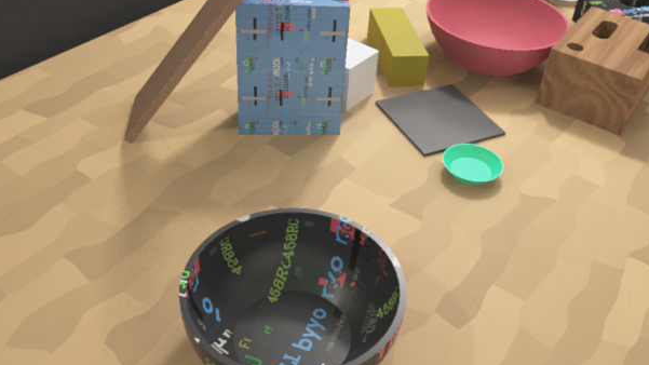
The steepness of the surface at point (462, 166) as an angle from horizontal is 0 degrees.
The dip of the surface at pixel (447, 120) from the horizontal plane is 0 degrees.
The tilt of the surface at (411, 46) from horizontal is 0 degrees.
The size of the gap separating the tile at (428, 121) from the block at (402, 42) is 1.3 cm.
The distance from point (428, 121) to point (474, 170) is 8.1 cm.
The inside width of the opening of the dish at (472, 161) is 5.3 cm.
